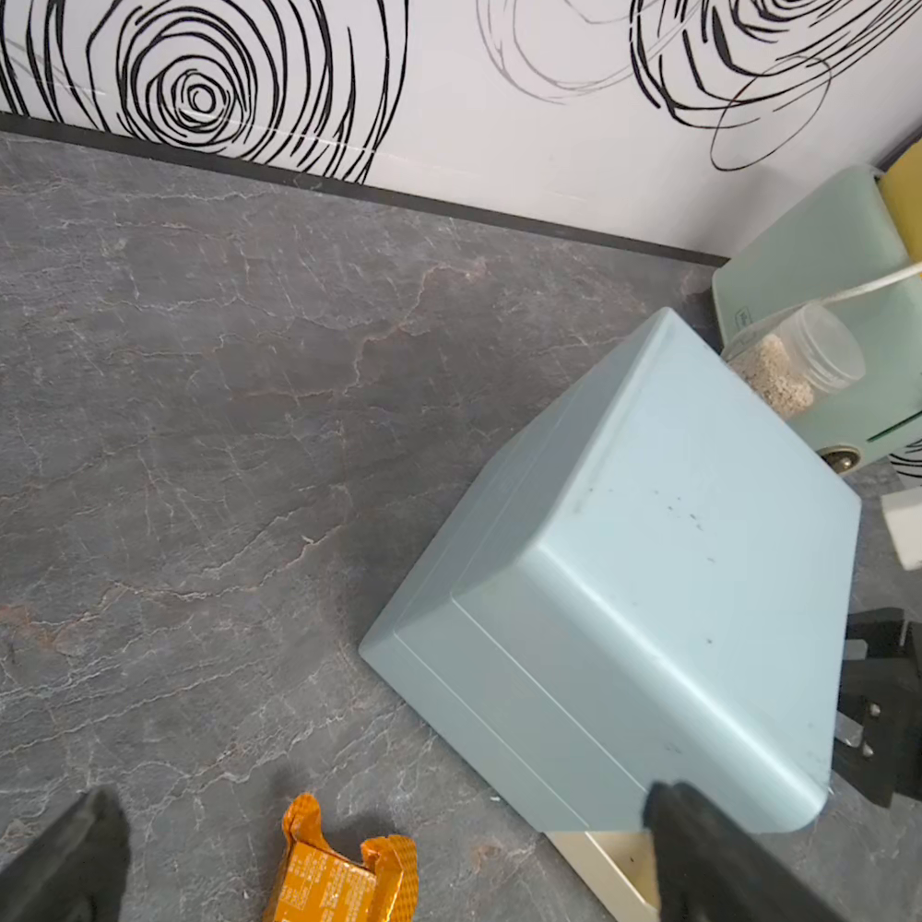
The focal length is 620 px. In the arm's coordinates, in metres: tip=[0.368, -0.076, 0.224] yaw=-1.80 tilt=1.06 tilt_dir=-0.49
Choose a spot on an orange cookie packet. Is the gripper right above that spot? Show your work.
Orange cookie packet: at (340, 906)
Going straight down, the gripper lands at: (176, 836)
Gap right in the image ~ 0.070 m
Gap up in the image ~ -0.025 m
Image right, in the arm's axes = (cos(yaw), sin(yaw)) = (cos(-1.80), sin(-1.80)) = (-0.227, -0.974)
Image up, in the arm's axes = (-sin(yaw), cos(yaw)) = (0.974, -0.227)
Move = gap right * image right + gap up * image up = 0.070 * (-0.227, -0.974) + (-0.025) * (0.974, -0.227) = (-0.040, -0.063) m
Goal = tip + move = (0.368, -0.076) + (-0.040, -0.063) = (0.328, -0.139) m
Distance to move = sqrt((-0.040)**2 + (-0.063)**2) = 0.075 m
Lined up (within 0.02 m)? 0.075 >= 0.02, so no
